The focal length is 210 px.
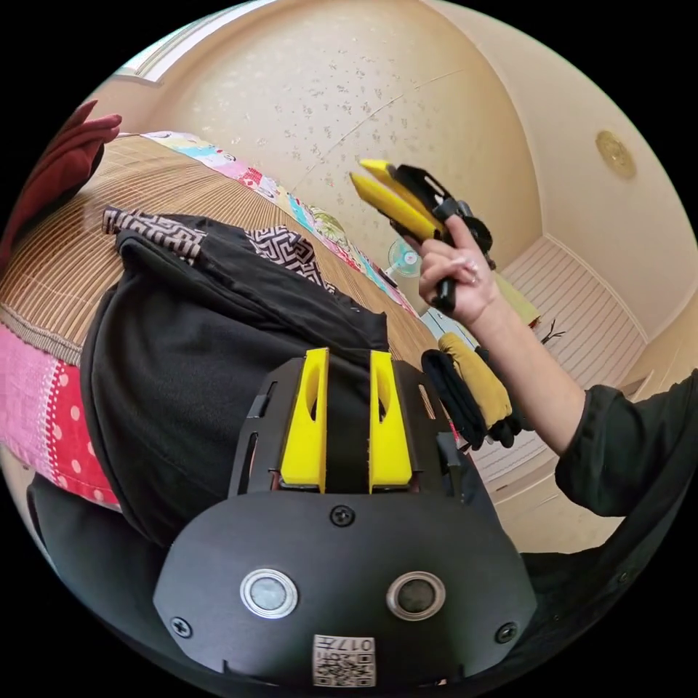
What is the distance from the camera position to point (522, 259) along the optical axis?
221.5cm

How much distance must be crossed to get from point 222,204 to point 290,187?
123.4cm

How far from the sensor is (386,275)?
1.74 meters

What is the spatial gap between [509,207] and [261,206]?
2.75m

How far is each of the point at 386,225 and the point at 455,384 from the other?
167.5 cm

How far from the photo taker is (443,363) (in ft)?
2.07

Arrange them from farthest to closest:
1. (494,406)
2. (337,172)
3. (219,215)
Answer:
(337,172), (494,406), (219,215)

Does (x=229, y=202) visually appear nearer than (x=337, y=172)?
Yes

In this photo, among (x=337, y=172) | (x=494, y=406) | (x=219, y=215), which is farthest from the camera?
(x=337, y=172)

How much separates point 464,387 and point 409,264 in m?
1.45

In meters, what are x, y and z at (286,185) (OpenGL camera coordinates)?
(-0.493, 1.280, -1.175)

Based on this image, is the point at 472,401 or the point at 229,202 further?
the point at 472,401

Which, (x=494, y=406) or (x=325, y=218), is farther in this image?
(x=325, y=218)

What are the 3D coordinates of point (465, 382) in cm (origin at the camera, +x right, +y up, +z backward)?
(35.6, -8.2, -58.7)

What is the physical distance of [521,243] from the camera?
2.08m

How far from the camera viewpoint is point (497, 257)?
2188 mm

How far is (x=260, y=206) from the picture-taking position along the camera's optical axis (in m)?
0.55

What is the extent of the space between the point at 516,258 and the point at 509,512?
318.7cm

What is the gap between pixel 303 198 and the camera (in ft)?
4.25

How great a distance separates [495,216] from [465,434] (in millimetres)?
2573

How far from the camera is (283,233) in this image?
1.192 feet

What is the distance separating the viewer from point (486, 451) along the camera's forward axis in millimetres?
2160

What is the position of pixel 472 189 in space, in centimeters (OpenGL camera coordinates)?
(122.3, 169.0, -145.1)
